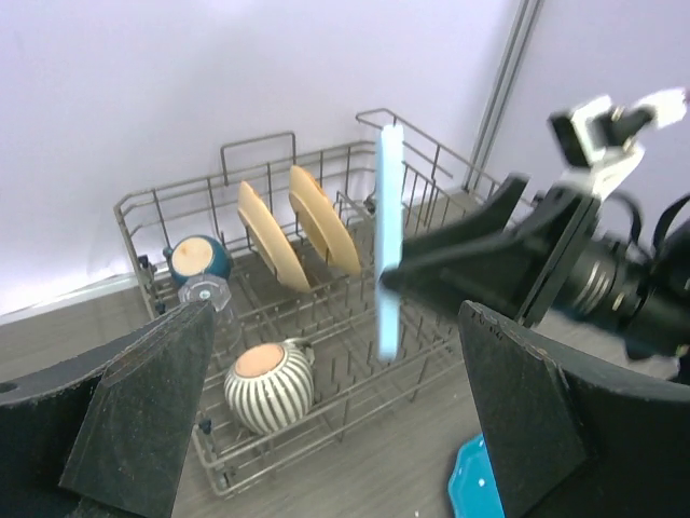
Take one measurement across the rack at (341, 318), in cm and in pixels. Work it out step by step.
Real size ≈ 47.7 cm
Edge pixels: (221, 147), (345, 434)
Size in pixels = sqrt((345 - 221)^2 + (434 - 147)^2) = 313 px
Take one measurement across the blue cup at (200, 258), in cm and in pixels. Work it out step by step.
Real size ≈ 8.4 cm
Edge pixels: (168, 264), (226, 254)
Size in pixels = sqrt((226 - 168)^2 + (264 - 254)^2) = 59 px
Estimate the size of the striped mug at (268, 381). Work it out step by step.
Real size ≈ 9.9 cm
Edge pixels: (268, 343), (268, 434)
Size in pixels = 434 - 343 = 91 px
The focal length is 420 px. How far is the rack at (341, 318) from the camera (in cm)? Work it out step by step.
Distance from the camera = focal length * real size / size in pixels = 420 * 47.7 / 313 = 64.0 cm
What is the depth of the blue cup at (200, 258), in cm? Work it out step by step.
Distance from the camera = focal length * real size / size in pixels = 420 * 8.4 / 59 = 59.8 cm
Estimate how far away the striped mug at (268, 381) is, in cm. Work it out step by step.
Distance from the camera = focal length * real size / size in pixels = 420 * 9.9 / 91 = 45.7 cm
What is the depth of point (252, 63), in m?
0.618
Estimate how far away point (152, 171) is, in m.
0.648
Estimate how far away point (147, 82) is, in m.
0.566
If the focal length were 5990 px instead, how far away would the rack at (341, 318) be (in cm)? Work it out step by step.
Distance from the camera = focal length * real size / size in pixels = 5990 * 47.7 / 313 = 912.9 cm
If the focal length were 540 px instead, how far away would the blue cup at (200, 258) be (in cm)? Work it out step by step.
Distance from the camera = focal length * real size / size in pixels = 540 * 8.4 / 59 = 76.9 cm
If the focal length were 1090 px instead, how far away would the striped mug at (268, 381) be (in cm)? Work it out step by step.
Distance from the camera = focal length * real size / size in pixels = 1090 * 9.9 / 91 = 118.6 cm
